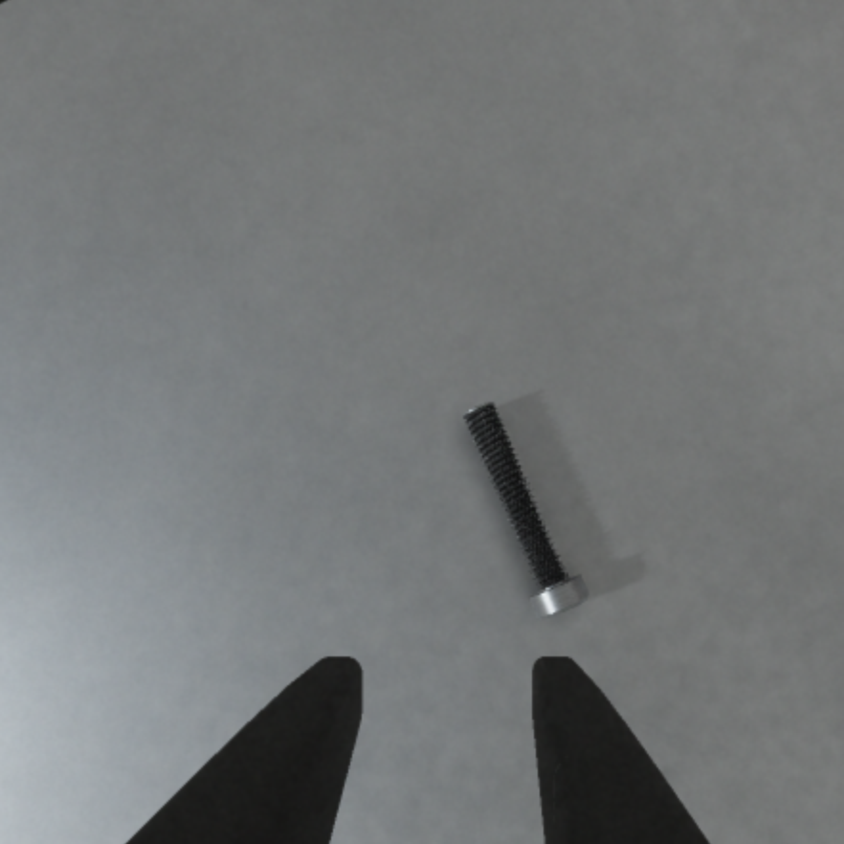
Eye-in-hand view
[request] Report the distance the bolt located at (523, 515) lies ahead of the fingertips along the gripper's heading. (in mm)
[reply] 143
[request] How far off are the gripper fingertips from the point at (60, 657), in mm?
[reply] 196
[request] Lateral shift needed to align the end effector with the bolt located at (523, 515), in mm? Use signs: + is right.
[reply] +18
